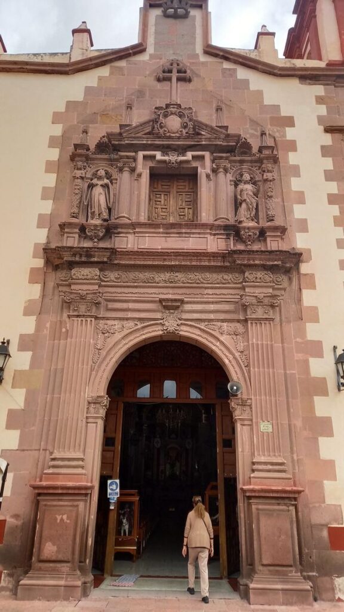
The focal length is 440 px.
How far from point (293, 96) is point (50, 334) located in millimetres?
8346

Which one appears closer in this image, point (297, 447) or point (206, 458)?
point (297, 447)

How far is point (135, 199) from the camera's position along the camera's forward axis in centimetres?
988

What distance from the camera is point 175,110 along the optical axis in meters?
10.7

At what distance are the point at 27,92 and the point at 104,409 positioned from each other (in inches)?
324

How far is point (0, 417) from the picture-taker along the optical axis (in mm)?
8164

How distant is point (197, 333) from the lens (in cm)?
867

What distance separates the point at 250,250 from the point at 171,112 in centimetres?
422

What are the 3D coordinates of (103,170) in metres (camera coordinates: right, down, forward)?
(-1.57, -3.08, 10.12)

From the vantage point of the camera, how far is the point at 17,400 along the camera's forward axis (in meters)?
8.27

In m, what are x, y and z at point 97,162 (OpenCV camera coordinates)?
(-1.74, -3.32, 10.30)

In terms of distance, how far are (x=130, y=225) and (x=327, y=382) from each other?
510cm

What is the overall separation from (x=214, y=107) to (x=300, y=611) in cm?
1046

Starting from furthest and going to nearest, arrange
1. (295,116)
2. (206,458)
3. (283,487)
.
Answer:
(206,458), (295,116), (283,487)

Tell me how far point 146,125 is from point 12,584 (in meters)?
9.63

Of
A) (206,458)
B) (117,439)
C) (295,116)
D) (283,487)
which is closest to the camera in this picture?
(283,487)

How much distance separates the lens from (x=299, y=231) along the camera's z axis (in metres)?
9.66

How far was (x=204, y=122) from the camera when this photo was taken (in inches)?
415

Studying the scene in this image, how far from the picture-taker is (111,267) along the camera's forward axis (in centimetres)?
912

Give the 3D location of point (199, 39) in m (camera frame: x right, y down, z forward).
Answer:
(0.73, -7.17, 11.93)

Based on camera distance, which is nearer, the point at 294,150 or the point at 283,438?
the point at 283,438

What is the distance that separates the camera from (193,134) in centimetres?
1044
